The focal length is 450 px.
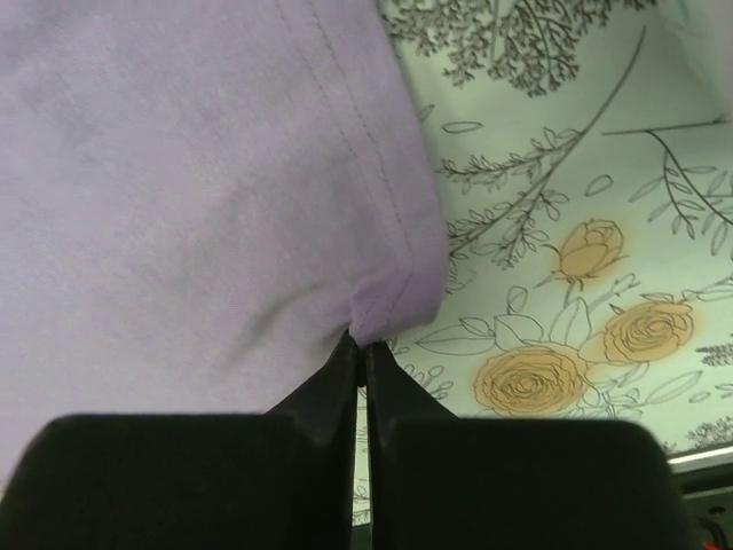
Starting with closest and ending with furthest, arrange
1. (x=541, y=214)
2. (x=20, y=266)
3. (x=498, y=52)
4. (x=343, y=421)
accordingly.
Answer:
1. (x=343, y=421)
2. (x=498, y=52)
3. (x=541, y=214)
4. (x=20, y=266)

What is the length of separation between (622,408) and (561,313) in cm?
5.4

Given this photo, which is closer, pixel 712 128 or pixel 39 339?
pixel 712 128

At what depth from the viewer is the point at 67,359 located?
0.166 m

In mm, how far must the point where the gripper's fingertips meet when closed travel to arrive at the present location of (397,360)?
16

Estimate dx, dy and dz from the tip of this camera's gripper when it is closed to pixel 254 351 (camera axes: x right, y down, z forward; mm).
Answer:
(-38, 6, 8)

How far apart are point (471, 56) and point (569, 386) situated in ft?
0.380

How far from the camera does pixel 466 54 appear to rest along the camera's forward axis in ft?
0.324

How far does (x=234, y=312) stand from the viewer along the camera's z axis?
147mm

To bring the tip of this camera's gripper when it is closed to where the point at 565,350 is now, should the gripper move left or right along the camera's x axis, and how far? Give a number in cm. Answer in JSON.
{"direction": "right", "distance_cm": 6.7}

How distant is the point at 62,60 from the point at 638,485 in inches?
5.23

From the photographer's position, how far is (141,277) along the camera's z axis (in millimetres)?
142

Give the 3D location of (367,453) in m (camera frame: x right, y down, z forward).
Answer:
(0.000, 0.017, 0.043)

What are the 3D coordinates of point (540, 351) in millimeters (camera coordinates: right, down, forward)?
(57, 24, 149)

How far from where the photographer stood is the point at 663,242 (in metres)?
0.122

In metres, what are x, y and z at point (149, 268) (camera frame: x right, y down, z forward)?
(-0.068, -0.004, 0.139)

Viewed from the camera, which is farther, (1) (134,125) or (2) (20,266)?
(2) (20,266)

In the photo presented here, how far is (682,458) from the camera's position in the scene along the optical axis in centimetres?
17.7

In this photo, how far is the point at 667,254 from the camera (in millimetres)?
124

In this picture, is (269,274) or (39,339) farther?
(39,339)

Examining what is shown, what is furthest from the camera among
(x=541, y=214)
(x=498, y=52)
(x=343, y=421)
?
(x=541, y=214)

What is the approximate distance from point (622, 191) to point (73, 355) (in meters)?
0.188

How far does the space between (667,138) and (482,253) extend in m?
0.052

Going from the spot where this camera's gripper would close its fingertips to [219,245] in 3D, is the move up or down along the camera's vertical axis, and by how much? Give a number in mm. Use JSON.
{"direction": "up", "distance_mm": 29}

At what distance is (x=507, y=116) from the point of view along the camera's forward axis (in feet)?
0.347

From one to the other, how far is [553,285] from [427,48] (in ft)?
0.249

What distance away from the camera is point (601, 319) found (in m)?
0.139
